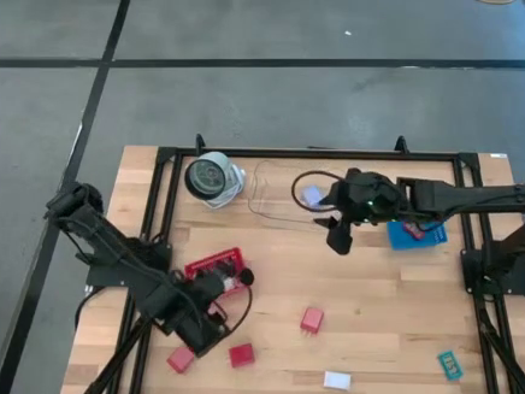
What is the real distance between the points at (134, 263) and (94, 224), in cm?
9.2
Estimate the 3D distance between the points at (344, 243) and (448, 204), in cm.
21.3
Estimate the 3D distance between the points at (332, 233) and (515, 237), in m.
0.403
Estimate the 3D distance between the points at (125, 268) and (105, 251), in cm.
4.4
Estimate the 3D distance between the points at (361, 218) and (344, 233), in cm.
4.5
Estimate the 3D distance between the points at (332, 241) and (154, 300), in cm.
33.9
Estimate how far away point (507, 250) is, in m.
0.856
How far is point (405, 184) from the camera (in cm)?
70.7
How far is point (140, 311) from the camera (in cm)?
62.1
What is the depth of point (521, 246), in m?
0.812
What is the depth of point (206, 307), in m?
0.771
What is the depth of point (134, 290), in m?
0.619
